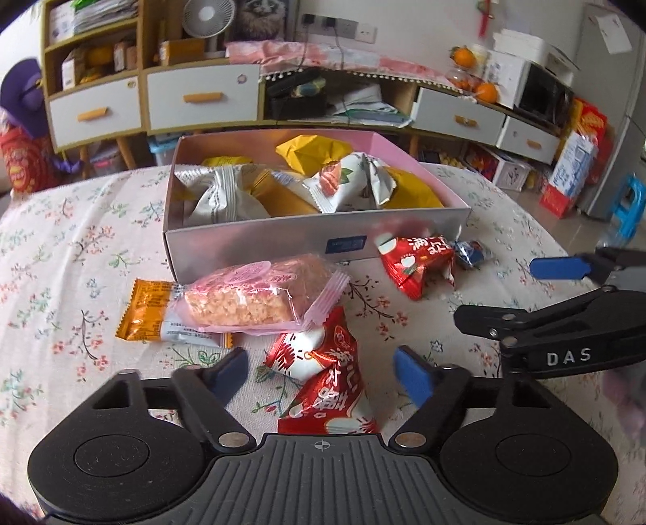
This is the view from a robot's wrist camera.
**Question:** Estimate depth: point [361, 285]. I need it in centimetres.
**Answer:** 21.2

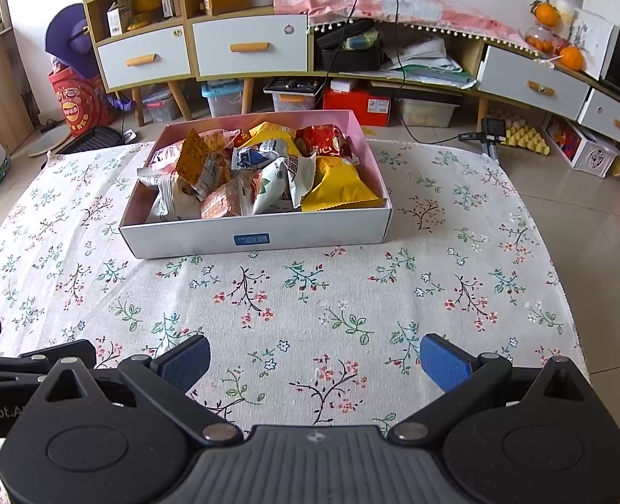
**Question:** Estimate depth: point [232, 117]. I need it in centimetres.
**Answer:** 37.8

